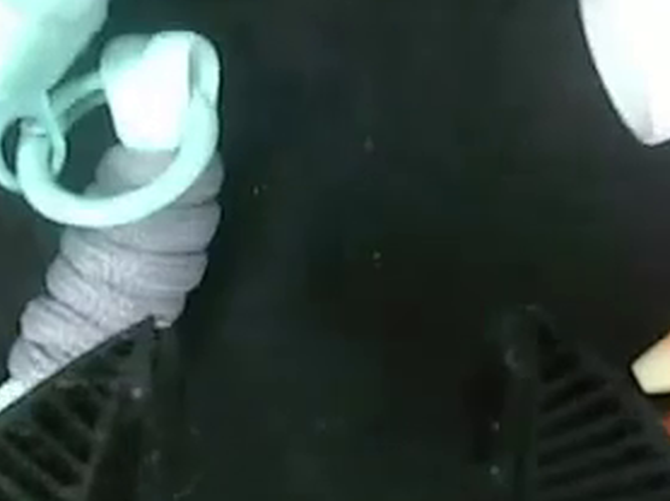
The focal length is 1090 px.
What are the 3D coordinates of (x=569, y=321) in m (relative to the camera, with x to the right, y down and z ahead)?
(0.031, 0.009, 0.147)

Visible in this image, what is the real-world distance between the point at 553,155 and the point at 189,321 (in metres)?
0.051

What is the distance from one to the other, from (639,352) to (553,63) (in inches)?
1.64

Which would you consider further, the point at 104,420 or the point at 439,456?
the point at 439,456

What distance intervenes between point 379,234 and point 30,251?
0.045 m

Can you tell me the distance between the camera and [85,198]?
4.96 inches

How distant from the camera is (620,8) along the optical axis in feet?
0.393

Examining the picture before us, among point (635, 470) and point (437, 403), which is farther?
point (437, 403)

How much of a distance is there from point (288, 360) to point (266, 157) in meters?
0.029

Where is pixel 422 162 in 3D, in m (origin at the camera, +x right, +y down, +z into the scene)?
(0.011, -0.011, 0.137)

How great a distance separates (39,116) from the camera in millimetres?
124

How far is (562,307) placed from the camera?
0.146m

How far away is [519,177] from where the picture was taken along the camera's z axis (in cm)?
13.9

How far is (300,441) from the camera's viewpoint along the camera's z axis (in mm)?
152

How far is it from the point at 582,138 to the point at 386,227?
0.026 m

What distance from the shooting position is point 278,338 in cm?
14.6

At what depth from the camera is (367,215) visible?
0.140 metres

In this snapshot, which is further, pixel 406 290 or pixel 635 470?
pixel 406 290

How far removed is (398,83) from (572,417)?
0.045 meters

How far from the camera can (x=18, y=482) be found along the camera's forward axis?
10.2 cm

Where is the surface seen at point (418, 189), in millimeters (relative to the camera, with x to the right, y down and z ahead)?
(10, -8, 139)
